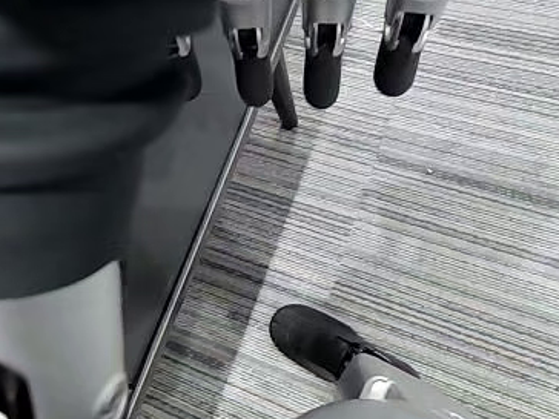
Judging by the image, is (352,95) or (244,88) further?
(352,95)

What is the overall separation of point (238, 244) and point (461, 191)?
0.946ft

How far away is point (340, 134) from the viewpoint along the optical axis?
65.2cm

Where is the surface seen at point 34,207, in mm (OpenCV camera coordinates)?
(-33, 0, 65)

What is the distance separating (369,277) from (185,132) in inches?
13.07

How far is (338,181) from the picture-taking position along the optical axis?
633 millimetres

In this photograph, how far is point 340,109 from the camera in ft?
2.179

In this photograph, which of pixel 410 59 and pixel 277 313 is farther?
pixel 277 313

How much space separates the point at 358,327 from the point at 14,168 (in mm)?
549

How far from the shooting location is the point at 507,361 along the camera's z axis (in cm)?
53.6

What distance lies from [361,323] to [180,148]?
33.7 cm

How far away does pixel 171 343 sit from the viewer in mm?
614

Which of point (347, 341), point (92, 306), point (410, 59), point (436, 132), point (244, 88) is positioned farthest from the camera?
point (436, 132)

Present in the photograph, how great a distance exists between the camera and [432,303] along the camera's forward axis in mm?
567

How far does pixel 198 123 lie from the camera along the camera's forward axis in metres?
0.360

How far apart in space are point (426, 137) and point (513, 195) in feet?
0.417

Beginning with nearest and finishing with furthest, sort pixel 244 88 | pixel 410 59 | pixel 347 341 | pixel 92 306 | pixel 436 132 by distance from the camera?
pixel 92 306
pixel 410 59
pixel 244 88
pixel 347 341
pixel 436 132

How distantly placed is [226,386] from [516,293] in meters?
0.356

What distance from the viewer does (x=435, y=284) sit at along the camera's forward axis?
1.877ft

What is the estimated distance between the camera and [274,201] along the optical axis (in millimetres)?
642

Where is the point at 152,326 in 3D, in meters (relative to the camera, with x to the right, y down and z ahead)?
(-0.103, 0.095, 0.393)

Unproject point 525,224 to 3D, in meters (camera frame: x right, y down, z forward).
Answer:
(0.290, 0.018, 0.572)

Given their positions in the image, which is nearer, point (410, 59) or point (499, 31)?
point (410, 59)
